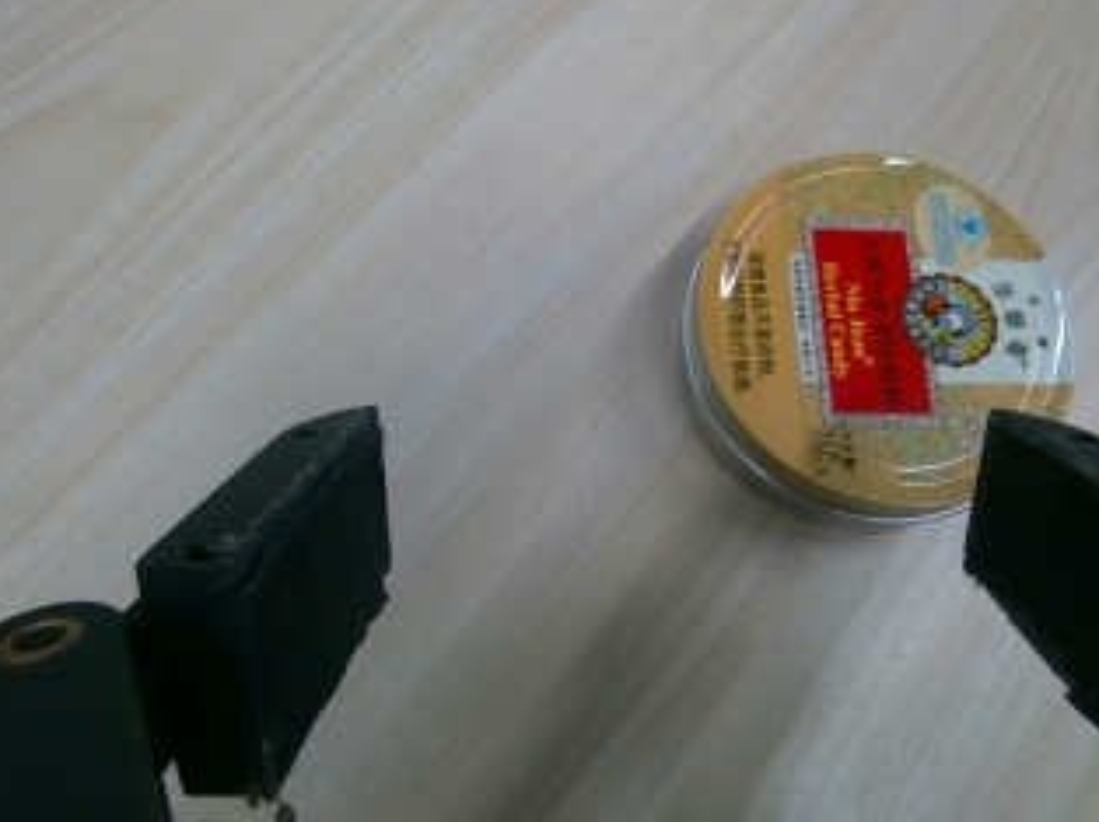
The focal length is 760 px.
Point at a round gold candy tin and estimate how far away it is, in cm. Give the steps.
Position in the image: (876, 327)
Edges: (684, 337), (1069, 337)
Size in the image = 1069 - 684 = 385 px
Physical size: about 7.0 cm
Depth = focal length * physical size / size in the image = 760 * 7.0 / 385 = 13.8 cm
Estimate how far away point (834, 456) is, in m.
0.13
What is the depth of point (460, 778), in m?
0.13
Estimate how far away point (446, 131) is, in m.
0.17
